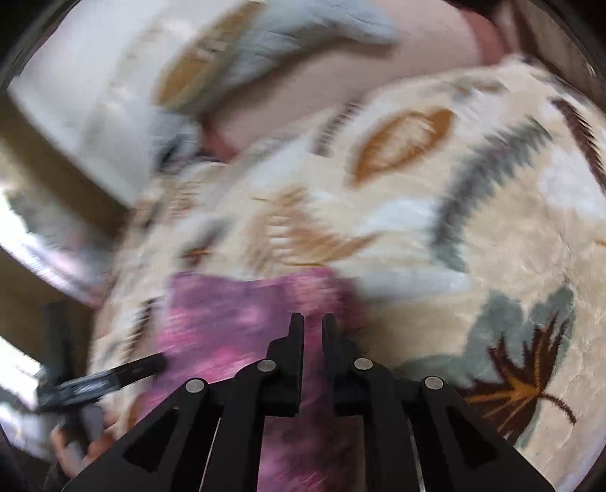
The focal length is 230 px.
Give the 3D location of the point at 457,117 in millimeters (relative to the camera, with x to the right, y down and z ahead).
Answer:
(186, -175, 207)

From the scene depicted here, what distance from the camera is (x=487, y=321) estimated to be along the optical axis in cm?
11.0

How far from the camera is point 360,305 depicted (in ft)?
0.54

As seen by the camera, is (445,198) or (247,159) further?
(247,159)

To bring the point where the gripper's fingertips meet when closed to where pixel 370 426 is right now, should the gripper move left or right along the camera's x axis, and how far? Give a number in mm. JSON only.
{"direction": "right", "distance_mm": 18}

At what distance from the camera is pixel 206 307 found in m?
0.20

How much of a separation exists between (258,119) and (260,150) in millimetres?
88

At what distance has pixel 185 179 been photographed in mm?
558

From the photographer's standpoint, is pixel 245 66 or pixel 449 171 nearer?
pixel 449 171

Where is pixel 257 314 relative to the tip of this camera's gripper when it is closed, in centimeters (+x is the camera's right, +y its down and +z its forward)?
(-3.9, 0.6, 3.9)

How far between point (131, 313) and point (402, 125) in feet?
1.94

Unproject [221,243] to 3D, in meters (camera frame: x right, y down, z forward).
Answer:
(-0.124, -0.020, 0.315)

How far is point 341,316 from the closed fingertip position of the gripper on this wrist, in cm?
3.3

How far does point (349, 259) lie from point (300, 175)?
16.7 centimetres

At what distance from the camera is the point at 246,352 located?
0.510 ft

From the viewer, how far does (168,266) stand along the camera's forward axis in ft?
1.24

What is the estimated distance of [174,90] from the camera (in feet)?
1.13

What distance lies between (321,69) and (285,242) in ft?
1.22

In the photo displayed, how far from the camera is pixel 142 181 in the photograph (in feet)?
3.19

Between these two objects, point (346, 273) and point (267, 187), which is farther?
point (267, 187)

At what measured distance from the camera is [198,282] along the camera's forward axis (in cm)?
22.2

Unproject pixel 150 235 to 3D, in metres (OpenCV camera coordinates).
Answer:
(-0.443, -0.062, 0.547)

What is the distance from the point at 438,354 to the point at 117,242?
1.33 meters

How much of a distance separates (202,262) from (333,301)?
0.776ft

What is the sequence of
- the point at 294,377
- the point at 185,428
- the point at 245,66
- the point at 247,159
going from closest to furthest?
the point at 185,428, the point at 294,377, the point at 245,66, the point at 247,159

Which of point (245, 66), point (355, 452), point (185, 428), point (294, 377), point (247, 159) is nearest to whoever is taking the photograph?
point (185, 428)

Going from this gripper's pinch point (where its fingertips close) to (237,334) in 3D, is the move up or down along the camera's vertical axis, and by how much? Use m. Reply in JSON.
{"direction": "down", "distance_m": 0.023}
